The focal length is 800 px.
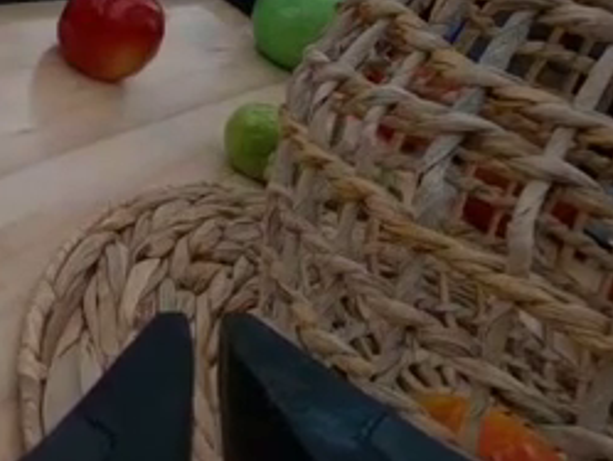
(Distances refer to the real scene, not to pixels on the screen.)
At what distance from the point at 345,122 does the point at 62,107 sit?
0.879 ft

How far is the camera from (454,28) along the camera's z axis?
202 mm

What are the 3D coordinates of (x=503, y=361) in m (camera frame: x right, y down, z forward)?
(0.035, 0.024, 0.158)

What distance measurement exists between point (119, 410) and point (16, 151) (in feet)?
1.070

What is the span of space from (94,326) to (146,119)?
0.207 meters

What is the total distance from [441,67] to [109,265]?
187 mm

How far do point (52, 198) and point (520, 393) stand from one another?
10.29 inches

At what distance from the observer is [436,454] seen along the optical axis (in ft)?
0.233

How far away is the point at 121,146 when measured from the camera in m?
0.434

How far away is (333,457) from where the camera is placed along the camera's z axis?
0.069m

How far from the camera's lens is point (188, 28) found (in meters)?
0.650

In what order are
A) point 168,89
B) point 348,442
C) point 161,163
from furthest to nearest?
point 168,89, point 161,163, point 348,442

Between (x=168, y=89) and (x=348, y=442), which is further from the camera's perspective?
(x=168, y=89)

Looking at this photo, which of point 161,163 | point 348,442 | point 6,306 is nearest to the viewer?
point 348,442

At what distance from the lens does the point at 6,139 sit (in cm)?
37.2

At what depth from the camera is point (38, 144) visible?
0.388 metres

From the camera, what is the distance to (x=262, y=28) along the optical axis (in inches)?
27.12

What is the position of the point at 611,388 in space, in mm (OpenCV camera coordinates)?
(50, 27, 148)

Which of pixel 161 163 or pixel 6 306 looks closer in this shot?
pixel 6 306

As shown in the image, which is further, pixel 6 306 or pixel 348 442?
pixel 6 306

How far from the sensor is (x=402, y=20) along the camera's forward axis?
0.675 feet

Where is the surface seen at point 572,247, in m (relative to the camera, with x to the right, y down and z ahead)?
(0.047, 0.003, 0.158)
